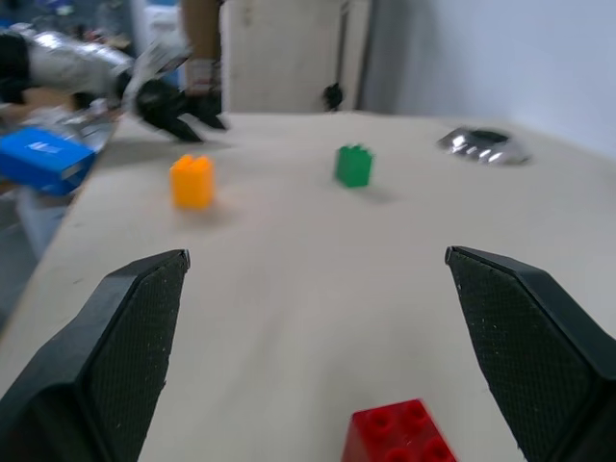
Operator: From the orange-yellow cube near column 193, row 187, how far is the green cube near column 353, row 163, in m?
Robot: approximately 0.182 metres
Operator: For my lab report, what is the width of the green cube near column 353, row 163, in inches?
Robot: approximately 1.7 inches
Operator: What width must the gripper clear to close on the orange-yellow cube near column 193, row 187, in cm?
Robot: approximately 4.1 centimetres
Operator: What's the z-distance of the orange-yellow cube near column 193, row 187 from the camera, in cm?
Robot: approximately 36.8 centimetres
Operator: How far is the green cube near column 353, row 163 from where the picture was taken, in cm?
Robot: approximately 43.8 centimetres
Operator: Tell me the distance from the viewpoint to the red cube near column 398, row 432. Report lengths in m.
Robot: approximately 0.139 metres
